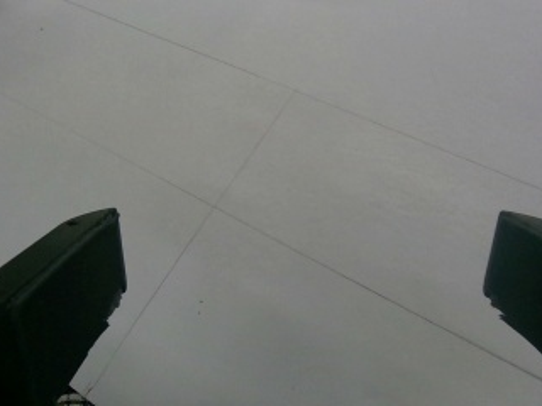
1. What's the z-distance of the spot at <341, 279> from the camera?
around 18.3 cm
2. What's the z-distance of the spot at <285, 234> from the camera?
around 19.5 cm
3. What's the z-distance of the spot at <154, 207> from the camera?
around 20.6 cm
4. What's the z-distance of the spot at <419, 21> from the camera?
around 25.3 cm
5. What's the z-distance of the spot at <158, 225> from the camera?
around 20.1 cm
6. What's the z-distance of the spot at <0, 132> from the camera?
around 23.6 cm
